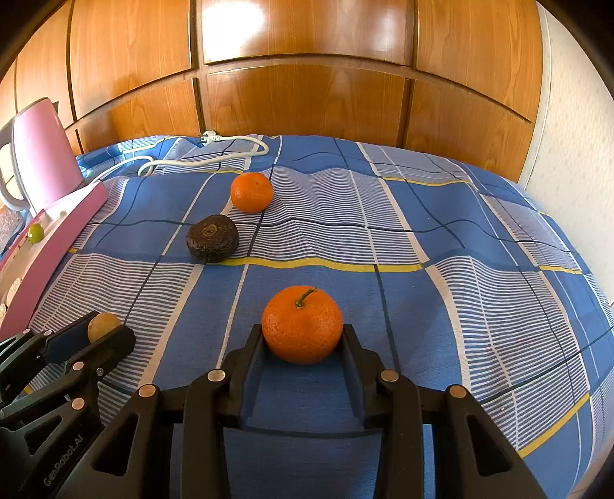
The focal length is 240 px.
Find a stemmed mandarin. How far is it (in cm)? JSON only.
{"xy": [302, 324], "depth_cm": 9.6}
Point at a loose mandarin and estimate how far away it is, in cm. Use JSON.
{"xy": [251, 192], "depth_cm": 19.3}
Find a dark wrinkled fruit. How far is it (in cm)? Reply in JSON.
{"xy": [212, 239], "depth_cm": 15.3}
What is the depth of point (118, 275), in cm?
14.9
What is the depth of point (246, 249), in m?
0.172
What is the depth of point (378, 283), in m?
0.149
